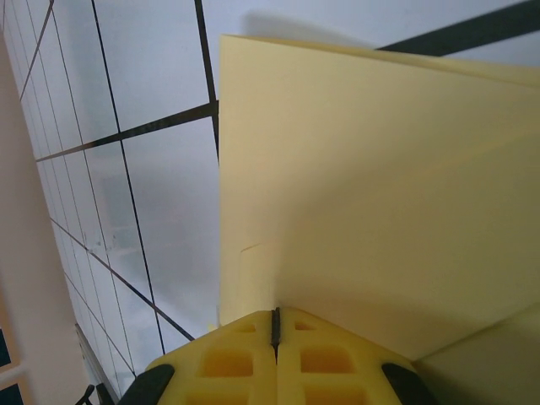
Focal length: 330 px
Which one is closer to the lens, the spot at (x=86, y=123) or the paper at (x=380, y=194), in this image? Looks like the paper at (x=380, y=194).
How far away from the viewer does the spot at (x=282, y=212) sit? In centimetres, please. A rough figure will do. Maybe 8 cm.
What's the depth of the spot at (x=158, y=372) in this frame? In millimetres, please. The depth is 60 mm.
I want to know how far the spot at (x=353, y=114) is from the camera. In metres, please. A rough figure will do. Close to 0.06 m.
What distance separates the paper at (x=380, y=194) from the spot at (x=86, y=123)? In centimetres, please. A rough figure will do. Close to 23 cm.
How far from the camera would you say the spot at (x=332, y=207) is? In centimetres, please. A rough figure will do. The depth is 7 cm.
